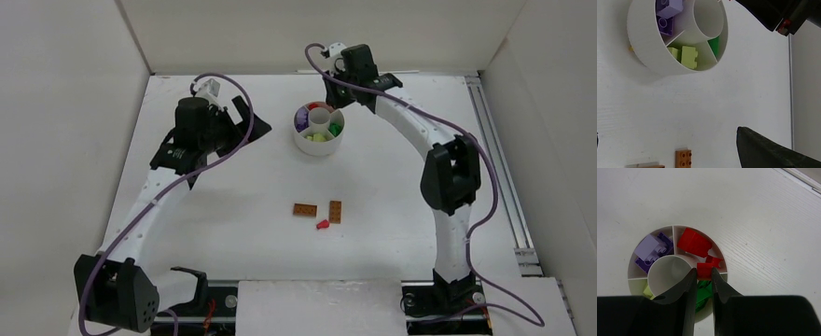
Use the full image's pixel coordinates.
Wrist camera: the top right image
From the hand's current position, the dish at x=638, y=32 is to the left.
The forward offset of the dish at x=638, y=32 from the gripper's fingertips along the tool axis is 203 millimeters.
